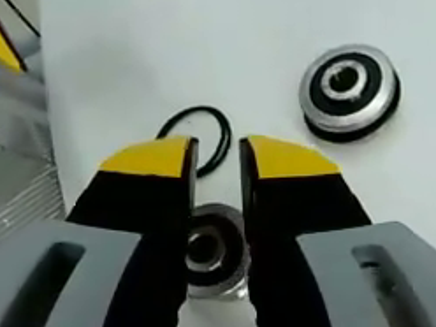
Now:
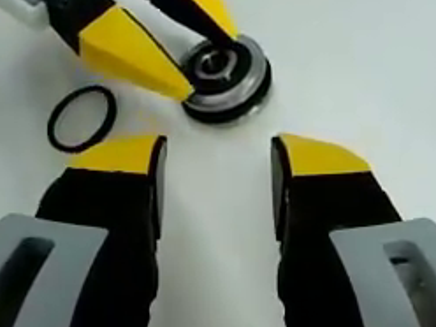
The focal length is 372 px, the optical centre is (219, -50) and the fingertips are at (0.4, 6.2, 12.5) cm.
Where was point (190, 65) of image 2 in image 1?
[312, 87]
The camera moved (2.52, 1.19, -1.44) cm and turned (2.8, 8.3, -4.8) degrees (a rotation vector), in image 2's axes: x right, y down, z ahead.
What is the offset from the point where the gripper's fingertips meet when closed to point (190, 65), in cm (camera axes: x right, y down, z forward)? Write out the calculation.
Match in image 1: (312, 87)
Lens distortion: too large to triangulate
Depth by eye ≈ 15.8 cm
Right of the camera ≈ -1.3 cm
Down from the camera ≈ 5.1 cm
Offset = (right, down, depth) - fingertips = (-1.3, 5.1, 15.8) - (0.4, 6.2, 12.5) = (-1.7, -1.1, 3.3) cm
Would the fingertips close on that exact spot? no
